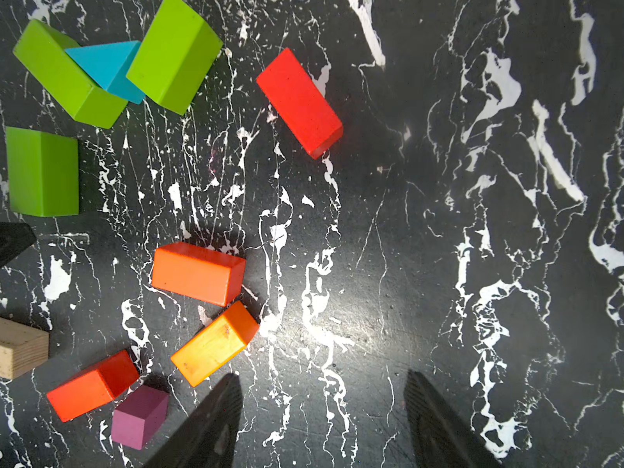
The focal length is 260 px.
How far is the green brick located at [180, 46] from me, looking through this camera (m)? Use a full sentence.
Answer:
Measured from the camera, the green brick located at [180, 46] is 0.173 m away.
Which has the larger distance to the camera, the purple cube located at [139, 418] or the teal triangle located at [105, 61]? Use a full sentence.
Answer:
For the purple cube located at [139, 418] versus the teal triangle located at [105, 61], the deeper object is the purple cube.
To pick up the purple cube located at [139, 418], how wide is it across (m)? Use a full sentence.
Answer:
The width across the purple cube located at [139, 418] works out to 0.040 m.
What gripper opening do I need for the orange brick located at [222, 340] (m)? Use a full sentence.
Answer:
Width-wise, the orange brick located at [222, 340] comes in at 0.030 m.
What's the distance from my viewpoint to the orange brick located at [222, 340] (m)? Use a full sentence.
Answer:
The distance between the camera and the orange brick located at [222, 340] comes out to 0.200 m.
